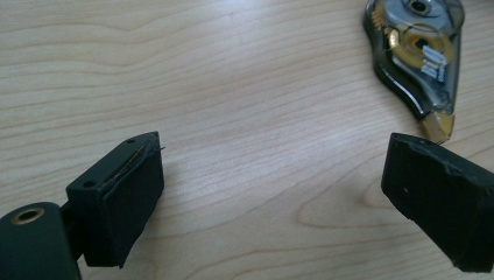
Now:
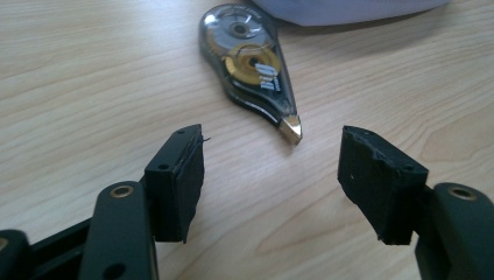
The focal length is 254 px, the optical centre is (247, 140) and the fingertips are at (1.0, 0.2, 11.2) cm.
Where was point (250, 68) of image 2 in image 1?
[416, 49]
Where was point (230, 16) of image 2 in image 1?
out of view
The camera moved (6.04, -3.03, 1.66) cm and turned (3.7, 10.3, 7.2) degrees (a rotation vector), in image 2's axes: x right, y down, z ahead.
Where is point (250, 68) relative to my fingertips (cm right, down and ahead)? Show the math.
Same point in image 1: (416, 49)
Lens distortion: small
With the camera's turn undone = (416, 49) rotated by (-3.7, -10.3, -7.2) degrees = (344, 59)
Shift in x = 344 - 250 = 94 px
Pixels from centre = 344 - 247 = 97 px
Depth = (focal length * move right - pixels from centre * move ahead) / shift = (254 * 6.04 - 97 * 1.66) / 94 = (1534.16 - 161.02) / 94 = 1373.14 / 94 = 14.6 cm
Right of the camera = (x - centre x) * depth / focal length = (250 - 247) * 14.6 / 254 = 0.2 cm
Down from the camera = (y - centre y) * depth / focal length = (68 - 140) * 14.6 / 254 = -4.1 cm
From the fingertips = (right, down, depth) - fingertips = (0.2, -4.1, 14.6) - (1.0, 0.2, 11.2) = (-0.8, -4.3, 3.4) cm
If I closed now, would that point be between the fingertips? no
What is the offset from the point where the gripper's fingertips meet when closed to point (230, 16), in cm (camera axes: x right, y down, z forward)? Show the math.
Same point in image 1: out of view, so can't triangulate
Depth: about 16.2 cm
Right of the camera = (x - centre x) * depth / focal length = (230 - 247) * 16.2 / 254 = -1.1 cm
Down from the camera = (y - centre y) * depth / focal length = (16 - 140) * 16.2 / 254 = -7.9 cm
From the fingertips = (right, down, depth) - fingertips = (-1.1, -7.9, 16.2) - (1.0, 0.2, 11.2) = (-2.1, -8.1, 5.0) cm
If I closed now, would that point be between the fingertips? no
